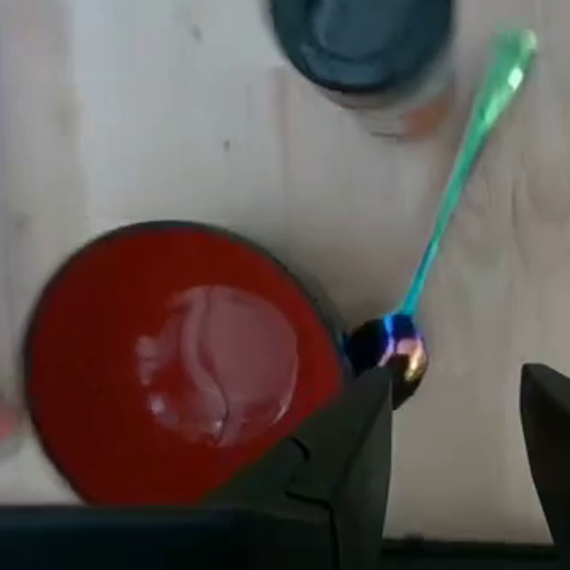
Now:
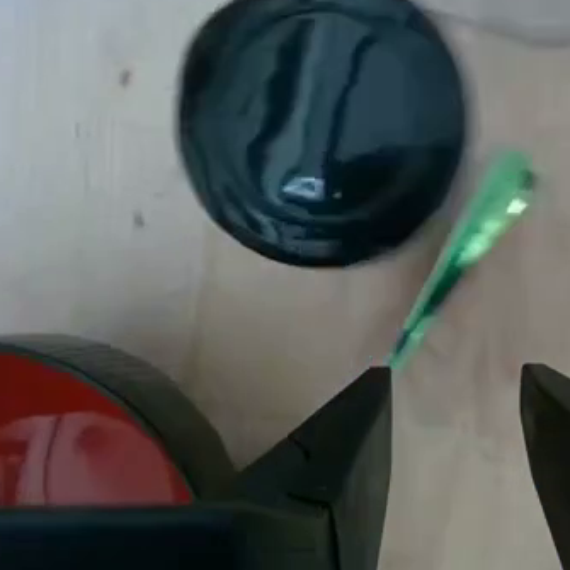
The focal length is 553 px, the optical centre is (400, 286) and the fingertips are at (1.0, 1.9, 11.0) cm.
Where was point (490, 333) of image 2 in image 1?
[518, 182]
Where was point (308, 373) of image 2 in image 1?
[377, 243]
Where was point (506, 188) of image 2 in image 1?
[506, 63]
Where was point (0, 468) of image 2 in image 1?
[172, 331]
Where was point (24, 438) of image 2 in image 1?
[186, 305]
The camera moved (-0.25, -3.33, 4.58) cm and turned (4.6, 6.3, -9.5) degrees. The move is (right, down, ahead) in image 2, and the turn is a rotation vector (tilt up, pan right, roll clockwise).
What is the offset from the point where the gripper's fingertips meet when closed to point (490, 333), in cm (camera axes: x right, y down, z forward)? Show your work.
Same point in image 1: (518, 182)
Lens distortion: small
With the camera's turn undone = (518, 182) rotated by (-4.6, -6.3, 9.5) degrees = (466, 244)
Shift in y = 244 − 333 = -89 px
Pixels from centre = 244 − 286 = -42 px
Depth = (focal length × move down − pixels from centre × move ahead) ÷ shift = (553 × (-3.33) − (-42) × 4.58) ÷ (-89) = (-1841.49 − (-192.36)) ÷ (-89) = -1649.13 ÷ (-89) = 18.5 cm
Right of the camera = (x − centre x) × depth ÷ focal length = (490 − 400) × 18.5 ÷ 553 = 3.0 cm
Down from the camera = (y − centre y) × depth ÷ focal length = (333 − 286) × 18.5 ÷ 553 = 1.6 cm
From the fingertips = (right, down, depth) − fingertips = (3.0, 1.6, 18.5) − (1.0, 1.9, 11.0) = (2.0, -0.3, 7.5) cm
Between the fingers? no
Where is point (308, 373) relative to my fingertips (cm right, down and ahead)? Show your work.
Same point in image 1: (377, 243)
Lens distortion: small
With the camera's turn undone = (377, 243) rotated by (-4.6, -6.3, 9.5) degrees = (320, 279)
Shift in y = 279 − 373 = -94 px
Pixels from centre = 279 − 286 = -7 px
Depth = (focal length × move down − pixels from centre × move ahead) ÷ shift = (553 × (-3.33) − (-7) × 4.58) ÷ (-94) = (-1841.49 − (-32.06)) ÷ (-94) = -1809.43 ÷ (-94) = 19.2 cm
Right of the camera = (x − centre x) × depth ÷ focal length = (308 − 400) × 19.2 ÷ 553 = -3.2 cm
Down from the camera = (y − centre y) × depth ÷ focal length = (373 − 286) × 19.2 ÷ 553 = 3.0 cm
From the fingertips = (right, down, depth) − fingertips = (-3.2, 3.0, 19.2) − (1.0, 1.9, 11.0) = (-4.2, 1.1, 8.2) cm
Between the fingers? no
